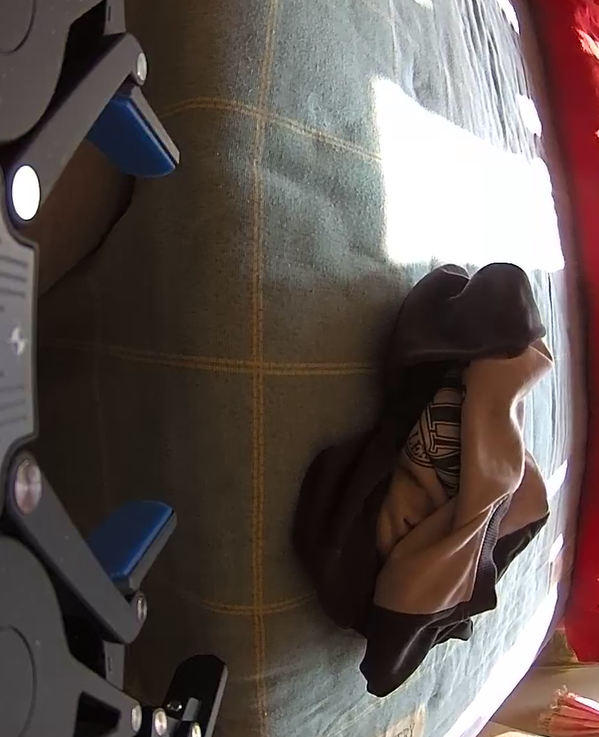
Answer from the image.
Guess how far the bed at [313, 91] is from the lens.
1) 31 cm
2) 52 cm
1
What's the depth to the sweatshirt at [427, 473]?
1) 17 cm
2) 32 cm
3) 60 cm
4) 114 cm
2
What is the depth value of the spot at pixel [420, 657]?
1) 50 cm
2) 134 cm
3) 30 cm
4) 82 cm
3
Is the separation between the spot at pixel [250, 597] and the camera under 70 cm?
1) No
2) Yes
2
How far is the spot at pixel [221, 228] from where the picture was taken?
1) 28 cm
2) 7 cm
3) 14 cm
1
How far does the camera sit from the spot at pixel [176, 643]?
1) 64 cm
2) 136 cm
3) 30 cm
3
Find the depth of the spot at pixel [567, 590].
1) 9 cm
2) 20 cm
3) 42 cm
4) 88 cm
4
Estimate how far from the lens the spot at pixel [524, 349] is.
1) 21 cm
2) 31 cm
2
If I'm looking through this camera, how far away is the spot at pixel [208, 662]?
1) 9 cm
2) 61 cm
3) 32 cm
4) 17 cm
4
